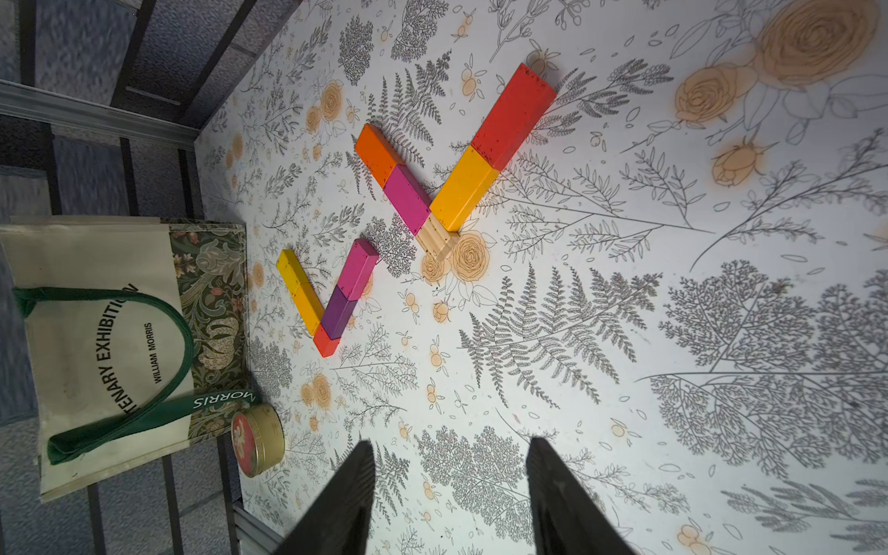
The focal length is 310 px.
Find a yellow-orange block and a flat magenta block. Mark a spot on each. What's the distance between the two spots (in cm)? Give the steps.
Yellow-orange block: pixel (464, 192), depth: about 25.1 cm
Flat magenta block: pixel (408, 199), depth: about 28.5 cm
Offset across the image: about 4.9 cm
Depth offset = 28.5 - 25.1 = 3.4 cm
Distance = sqrt(offset across the image^2 + depth offset^2) = sqrt(4.9^2 + 3.4^2) = 6.0 cm
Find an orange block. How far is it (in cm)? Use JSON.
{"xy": [377, 154], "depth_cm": 30.4}
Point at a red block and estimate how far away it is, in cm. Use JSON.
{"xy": [514, 120], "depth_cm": 22.3}
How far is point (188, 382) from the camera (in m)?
0.470
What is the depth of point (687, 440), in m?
0.186
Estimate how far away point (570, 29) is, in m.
0.210
